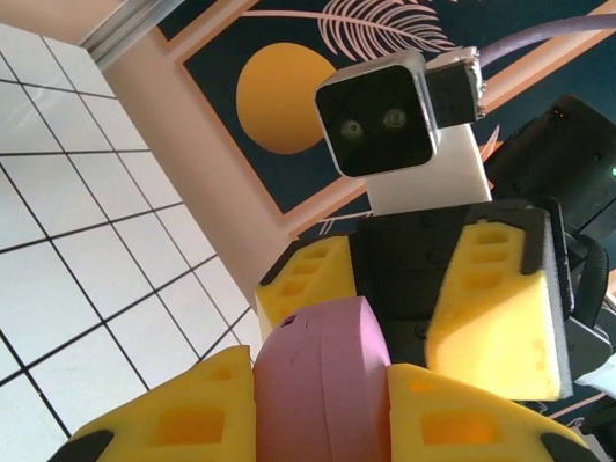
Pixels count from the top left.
**Question:** What's the depth to the spot at pixel (463,155)?
**Answer:** The spot at pixel (463,155) has a depth from the camera of 18 centimeters.

**Question:** the depth at the spot at pixel (287,163)?
**Answer:** The camera is separated from the spot at pixel (287,163) by 76 centimeters.

**Question:** From this vantage point, how far off is the spot at pixel (396,379)?
**Answer:** The estimated depth of the spot at pixel (396,379) from the camera is 8 centimeters.

**Question:** how far away is the spot at pixel (609,410) from the spot at pixel (287,163)
**Answer:** Straight-line distance, the spot at pixel (287,163) to the spot at pixel (609,410): 54 centimeters.

**Question:** Give me the depth of the spot at pixel (609,410).
**Answer:** The depth of the spot at pixel (609,410) is 44 centimeters.

**Question:** How far does the spot at pixel (161,155) lie from the point of view of this shot?
**Answer:** The camera's distance to the spot at pixel (161,155) comes out to 80 centimeters.

**Question:** Which one is more in the foreground, the spot at pixel (371,86) or the spot at pixel (592,162)?
**Answer:** Comparing the spot at pixel (371,86) with the spot at pixel (592,162), the nearer to the camera is the spot at pixel (371,86).

